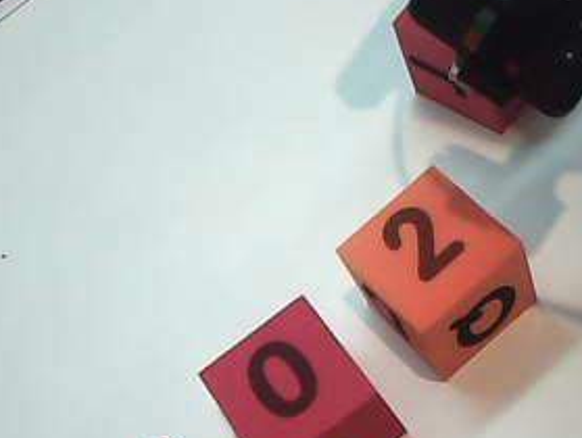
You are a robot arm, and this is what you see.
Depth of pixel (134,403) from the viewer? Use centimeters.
41.7 cm
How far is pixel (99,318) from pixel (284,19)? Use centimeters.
18.2 cm
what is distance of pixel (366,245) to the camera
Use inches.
14.1 in
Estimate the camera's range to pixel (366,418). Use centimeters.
34.0 cm
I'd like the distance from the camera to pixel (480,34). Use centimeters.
27.3 cm
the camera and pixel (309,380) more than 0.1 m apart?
yes
